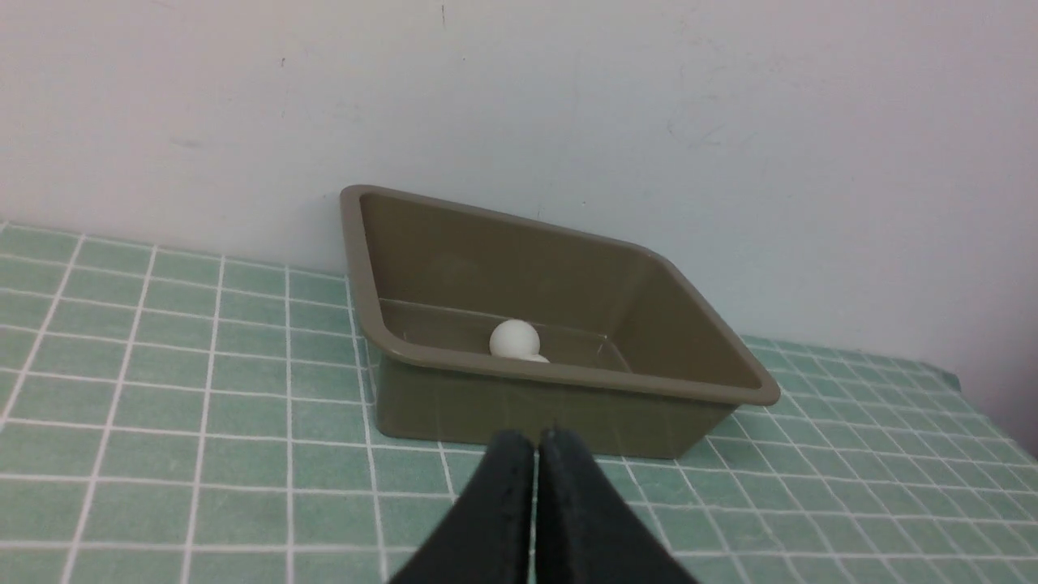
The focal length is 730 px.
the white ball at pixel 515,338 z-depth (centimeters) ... 57.6
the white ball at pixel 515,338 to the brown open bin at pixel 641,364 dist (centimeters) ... 13.2
